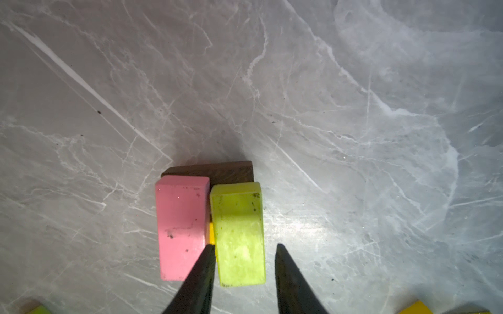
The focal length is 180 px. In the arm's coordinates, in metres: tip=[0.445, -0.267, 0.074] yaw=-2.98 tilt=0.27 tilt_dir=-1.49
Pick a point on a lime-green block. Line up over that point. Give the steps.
Lime-green block: pixel (234, 200)
Where the gripper would land: (243, 240)
Gap right in the image ≈ -0.005 m
Gap up in the image ≈ 0.024 m
Image right, in the arm's axes = (cos(yaw), sin(yaw)) = (cos(-2.98), sin(-2.98)) = (-0.987, -0.161)
Image up, in the arm's axes = (-sin(yaw), cos(yaw)) = (0.161, -0.987)
Move = gap right × image right + gap up × image up = -0.005 × (-0.987, -0.161) + 0.024 × (0.161, -0.987) = (0.009, -0.023) m
Goal = tip + move = (0.445, -0.267) + (0.009, -0.023) = (0.454, -0.290) m
Length of the move = √(0.009² + (-0.023)²) = 0.025 m
Lined up before the move (within 0.02 m)? 0.025 ≥ 0.02, so no
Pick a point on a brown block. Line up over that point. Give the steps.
Brown block: pixel (236, 171)
Where the gripper would land: (243, 240)
Gap right in the image ≈ -0.004 m
Gap up in the image ≈ 0.036 m
Image right, in the arm's axes = (cos(yaw), sin(yaw)) = (cos(-2.98), sin(-2.98)) = (-0.987, -0.161)
Image up, in the arm's axes = (-sin(yaw), cos(yaw)) = (0.161, -0.987)
Move = gap right × image right + gap up × image up = -0.004 × (-0.987, -0.161) + 0.036 × (0.161, -0.987) = (0.010, -0.035) m
Goal = tip + move = (0.445, -0.267) + (0.010, -0.035) = (0.455, -0.302) m
Length of the move = √(0.010² + (-0.035)²) = 0.036 m
Lined up before the move (within 0.02 m)? 0.036 ≥ 0.02, so no
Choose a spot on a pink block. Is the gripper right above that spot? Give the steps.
Pink block: pixel (182, 204)
Where the gripper would land: (243, 240)
Gap right in the image ≈ -0.035 m
Gap up in the image ≈ 0.022 m
Image right, in the arm's axes = (cos(yaw), sin(yaw)) = (cos(-2.98), sin(-2.98)) = (-0.987, -0.161)
Image up, in the arm's axes = (-sin(yaw), cos(yaw)) = (0.161, -0.987)
Move = gap right × image right + gap up × image up = -0.035 × (-0.987, -0.161) + 0.022 × (0.161, -0.987) = (0.038, -0.016) m
Goal = tip + move = (0.445, -0.267) + (0.038, -0.016) = (0.483, -0.283) m
Length of the move = √(0.038² + (-0.016)²) = 0.041 m
Lined up (within 0.02 m)? 0.041 ≥ 0.02, so no
